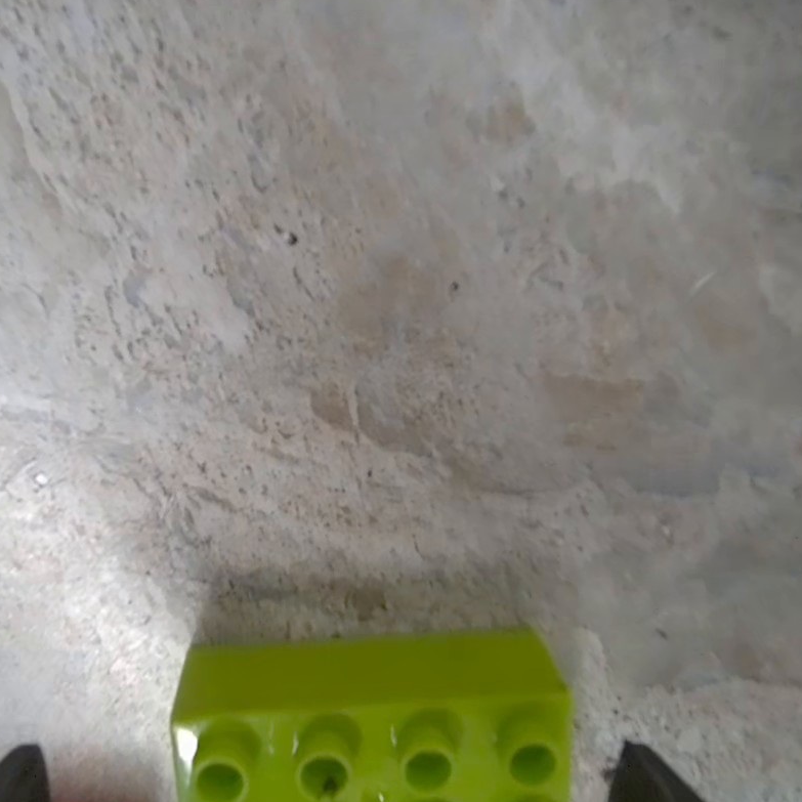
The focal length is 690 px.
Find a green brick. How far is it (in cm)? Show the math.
Position in the image: (379, 758)
Endpoints: (175, 773), (570, 752)
Size in pixels = sqrt((570 - 175)**2 + (773 - 752)**2) = 396 px
Real size ~ 6.2 cm
Depth = focal length * real size / size in pixels = 690 * 6.2 / 396 = 10.8 cm
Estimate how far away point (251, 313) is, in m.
0.117
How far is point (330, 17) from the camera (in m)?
0.108
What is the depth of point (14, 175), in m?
0.112
